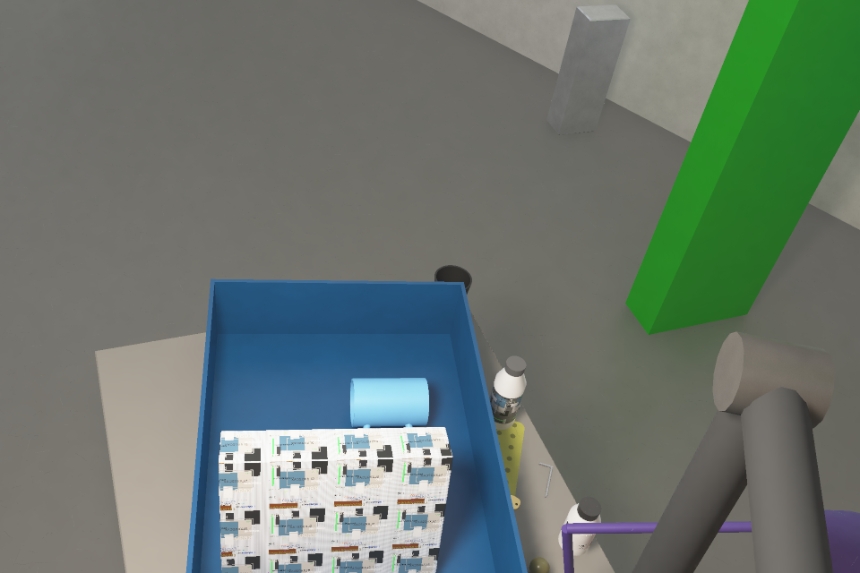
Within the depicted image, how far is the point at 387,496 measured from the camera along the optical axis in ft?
3.438

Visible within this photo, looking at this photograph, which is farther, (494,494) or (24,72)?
(24,72)

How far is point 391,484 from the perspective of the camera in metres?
1.039

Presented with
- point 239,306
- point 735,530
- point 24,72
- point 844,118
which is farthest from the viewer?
point 24,72

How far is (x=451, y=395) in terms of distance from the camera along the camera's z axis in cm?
137.4

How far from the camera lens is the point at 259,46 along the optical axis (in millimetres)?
3591

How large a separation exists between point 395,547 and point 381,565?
0.116ft

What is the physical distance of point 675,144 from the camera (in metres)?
3.468

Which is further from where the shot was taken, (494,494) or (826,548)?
(494,494)

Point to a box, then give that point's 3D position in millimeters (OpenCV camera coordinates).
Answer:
(333,500), at (-116, 258, 1038)

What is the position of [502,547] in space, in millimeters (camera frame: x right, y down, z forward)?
(95, 343, 1129)

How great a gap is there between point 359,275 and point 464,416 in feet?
4.479

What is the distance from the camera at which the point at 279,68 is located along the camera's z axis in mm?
3484

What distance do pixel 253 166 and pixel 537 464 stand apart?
6.491 ft

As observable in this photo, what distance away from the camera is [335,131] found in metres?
3.214

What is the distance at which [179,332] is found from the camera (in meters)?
2.396

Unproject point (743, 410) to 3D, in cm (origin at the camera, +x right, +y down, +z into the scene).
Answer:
(23.1, 9.1, 63.4)

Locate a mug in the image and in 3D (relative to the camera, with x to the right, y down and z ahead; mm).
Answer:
[389, 402], at (-60, 171, 1265)

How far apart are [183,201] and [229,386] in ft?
5.297
